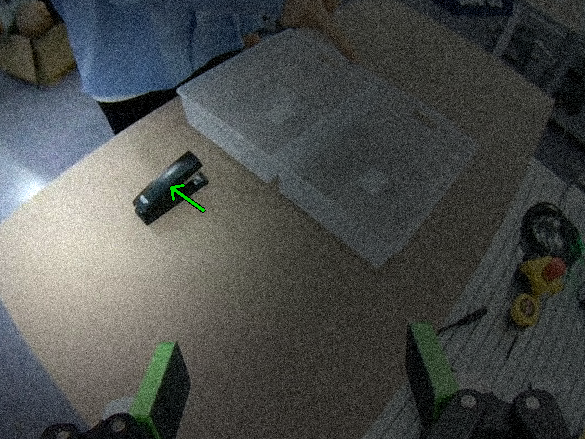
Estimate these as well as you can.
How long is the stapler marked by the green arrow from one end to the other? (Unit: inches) 4.6 inches
